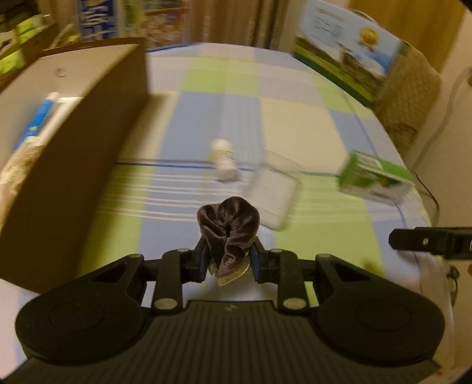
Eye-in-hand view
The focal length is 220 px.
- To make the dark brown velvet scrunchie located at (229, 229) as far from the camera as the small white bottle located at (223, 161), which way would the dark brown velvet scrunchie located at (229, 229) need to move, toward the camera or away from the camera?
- away from the camera
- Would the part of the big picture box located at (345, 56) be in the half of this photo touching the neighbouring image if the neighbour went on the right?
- yes
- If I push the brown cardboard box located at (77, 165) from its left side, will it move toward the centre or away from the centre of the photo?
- toward the centre
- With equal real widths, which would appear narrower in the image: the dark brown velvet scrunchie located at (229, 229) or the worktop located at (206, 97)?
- the worktop
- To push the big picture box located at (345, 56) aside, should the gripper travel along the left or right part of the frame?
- right
